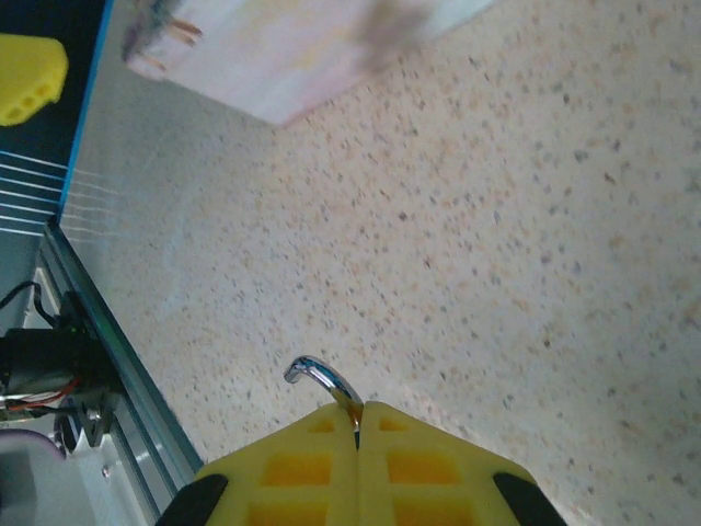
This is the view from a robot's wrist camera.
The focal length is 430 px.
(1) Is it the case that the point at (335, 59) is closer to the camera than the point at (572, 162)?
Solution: No
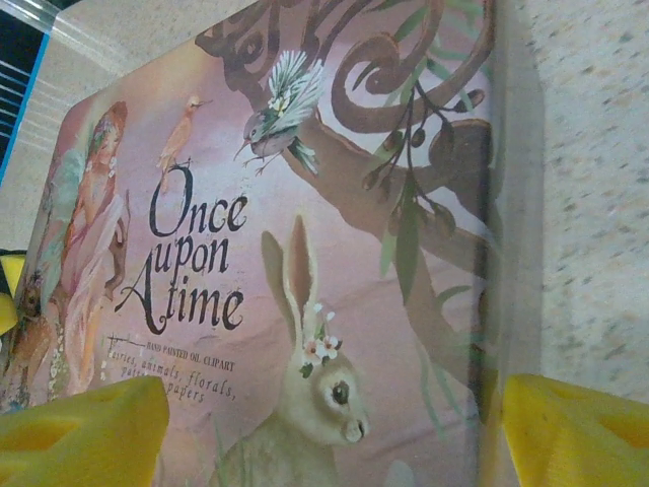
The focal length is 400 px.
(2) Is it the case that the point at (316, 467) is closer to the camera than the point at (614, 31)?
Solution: Yes
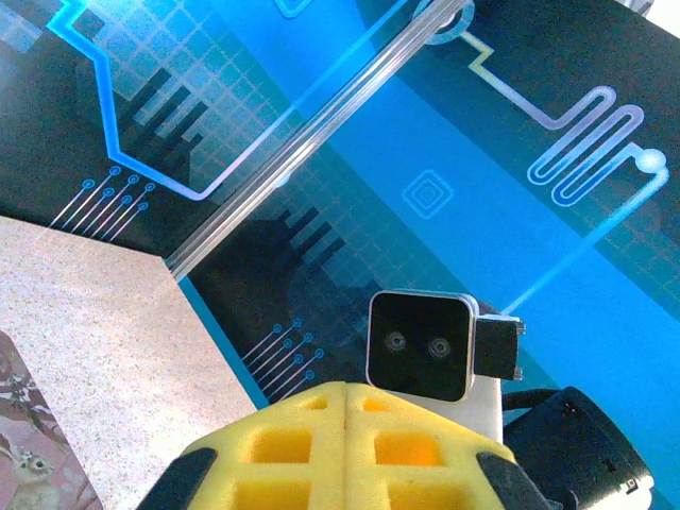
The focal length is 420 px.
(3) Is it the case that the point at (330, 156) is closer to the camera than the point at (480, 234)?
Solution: No
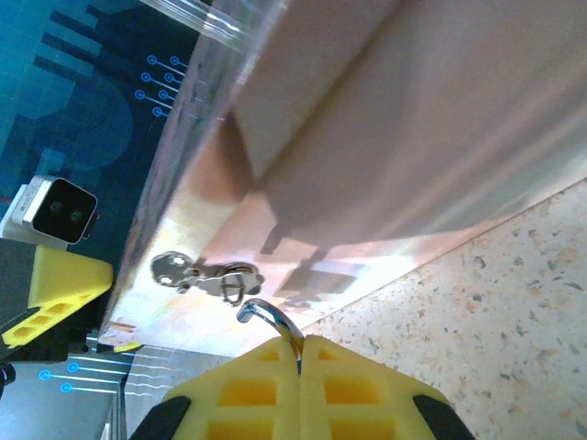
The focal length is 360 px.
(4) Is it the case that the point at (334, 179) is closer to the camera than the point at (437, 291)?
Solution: Yes
